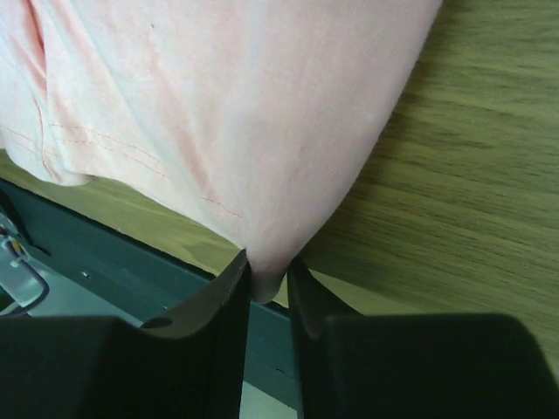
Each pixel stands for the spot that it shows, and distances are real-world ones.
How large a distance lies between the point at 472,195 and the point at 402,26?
0.05 meters

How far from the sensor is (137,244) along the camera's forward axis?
230 mm

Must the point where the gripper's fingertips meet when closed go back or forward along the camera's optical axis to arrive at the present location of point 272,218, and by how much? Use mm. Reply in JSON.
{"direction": "back", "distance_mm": 34}

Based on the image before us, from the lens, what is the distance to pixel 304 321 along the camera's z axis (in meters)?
0.07

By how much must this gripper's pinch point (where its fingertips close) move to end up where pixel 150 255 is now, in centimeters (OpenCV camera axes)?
(-8.1, 1.0, 7.8)

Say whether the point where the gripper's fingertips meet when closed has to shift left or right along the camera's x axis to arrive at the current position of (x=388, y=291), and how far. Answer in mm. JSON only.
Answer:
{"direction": "right", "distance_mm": 48}

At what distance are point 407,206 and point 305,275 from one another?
0.04m

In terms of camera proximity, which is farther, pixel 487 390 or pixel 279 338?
pixel 279 338

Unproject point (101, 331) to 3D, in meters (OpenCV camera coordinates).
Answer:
(-0.019, 0.013, 0.037)

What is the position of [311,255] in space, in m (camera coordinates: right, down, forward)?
(0.012, 0.018, 0.144)

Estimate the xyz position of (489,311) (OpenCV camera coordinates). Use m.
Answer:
(0.070, 0.034, 0.115)

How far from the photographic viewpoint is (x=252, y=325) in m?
0.21

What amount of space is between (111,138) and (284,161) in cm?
9.0

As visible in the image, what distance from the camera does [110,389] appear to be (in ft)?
0.13

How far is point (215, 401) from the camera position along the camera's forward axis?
3.01 inches

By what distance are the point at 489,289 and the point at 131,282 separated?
0.854ft

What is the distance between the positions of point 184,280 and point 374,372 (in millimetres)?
209

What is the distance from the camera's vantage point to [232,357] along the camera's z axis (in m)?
0.10

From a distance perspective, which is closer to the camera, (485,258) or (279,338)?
(485,258)

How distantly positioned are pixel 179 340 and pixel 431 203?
81mm

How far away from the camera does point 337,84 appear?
0.08 meters

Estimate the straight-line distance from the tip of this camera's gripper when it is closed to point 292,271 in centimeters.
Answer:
3.5

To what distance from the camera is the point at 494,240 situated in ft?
0.32

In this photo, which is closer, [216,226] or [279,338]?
[216,226]

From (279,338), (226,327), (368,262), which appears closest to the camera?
(226,327)

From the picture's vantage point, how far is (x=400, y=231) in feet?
0.37

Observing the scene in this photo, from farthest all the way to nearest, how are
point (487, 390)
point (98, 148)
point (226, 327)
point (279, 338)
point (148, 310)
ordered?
point (148, 310)
point (279, 338)
point (98, 148)
point (226, 327)
point (487, 390)
